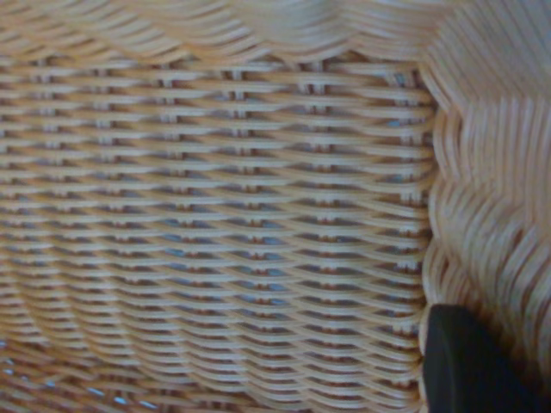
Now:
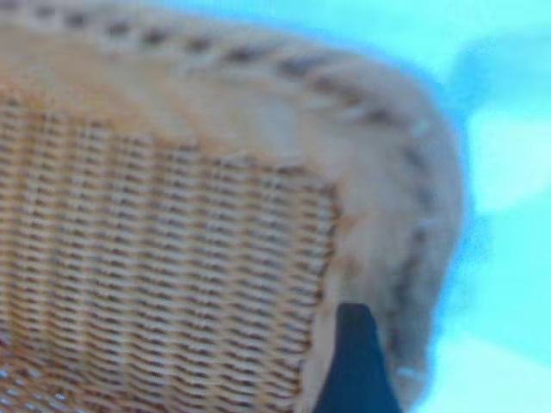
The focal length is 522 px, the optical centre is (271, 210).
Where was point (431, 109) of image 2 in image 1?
out of view
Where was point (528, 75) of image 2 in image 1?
out of view
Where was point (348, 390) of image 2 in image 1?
on the gripper
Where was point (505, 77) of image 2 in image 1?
out of view
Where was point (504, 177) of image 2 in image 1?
out of view
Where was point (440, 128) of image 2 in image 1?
out of view
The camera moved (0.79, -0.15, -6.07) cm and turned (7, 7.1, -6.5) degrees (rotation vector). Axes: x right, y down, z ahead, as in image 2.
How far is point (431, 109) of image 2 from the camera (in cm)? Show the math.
Match in image 1: out of view, so can't triangulate
Estimated depth ≈ 19.3 cm
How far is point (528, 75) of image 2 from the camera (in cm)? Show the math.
Match in image 1: out of view, so can't triangulate
Estimated depth ≈ 18.7 cm
